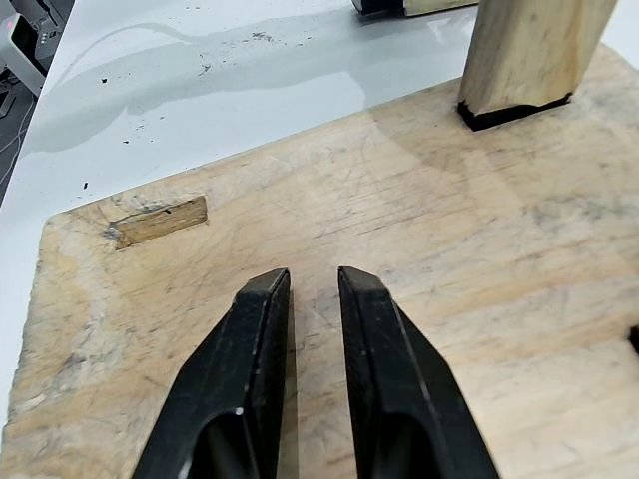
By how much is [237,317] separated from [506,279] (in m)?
0.08

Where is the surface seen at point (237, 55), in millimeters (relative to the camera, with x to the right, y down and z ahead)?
(-54, -137, 205)

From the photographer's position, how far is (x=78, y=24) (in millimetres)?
279

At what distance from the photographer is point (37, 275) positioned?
0.399ft

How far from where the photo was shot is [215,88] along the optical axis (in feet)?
0.64

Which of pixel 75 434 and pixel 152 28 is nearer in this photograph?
pixel 75 434

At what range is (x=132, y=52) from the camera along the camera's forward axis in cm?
23.4

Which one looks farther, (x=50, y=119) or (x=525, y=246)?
(x=50, y=119)

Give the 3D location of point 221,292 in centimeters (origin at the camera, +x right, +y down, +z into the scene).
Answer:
(-3.4, 1.2, 10.8)

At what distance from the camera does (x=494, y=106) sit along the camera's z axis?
0.386ft

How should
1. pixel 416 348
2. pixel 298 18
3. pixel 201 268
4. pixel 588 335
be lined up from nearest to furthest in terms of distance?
pixel 416 348, pixel 588 335, pixel 201 268, pixel 298 18

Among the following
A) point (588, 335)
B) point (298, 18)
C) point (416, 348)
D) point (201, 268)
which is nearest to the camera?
point (416, 348)

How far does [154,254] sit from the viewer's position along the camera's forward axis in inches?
4.68

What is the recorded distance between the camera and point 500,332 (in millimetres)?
88

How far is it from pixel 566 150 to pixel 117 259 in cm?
17.8

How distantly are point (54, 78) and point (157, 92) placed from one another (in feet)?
0.39

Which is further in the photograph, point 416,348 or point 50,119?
point 50,119

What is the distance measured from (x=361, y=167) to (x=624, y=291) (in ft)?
0.31

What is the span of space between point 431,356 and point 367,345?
0.01 metres

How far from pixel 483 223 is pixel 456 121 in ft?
0.17

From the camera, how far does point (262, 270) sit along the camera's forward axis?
0.360 ft

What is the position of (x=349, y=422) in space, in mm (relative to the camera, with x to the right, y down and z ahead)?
(9, 44, 81)

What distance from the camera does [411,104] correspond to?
139 millimetres
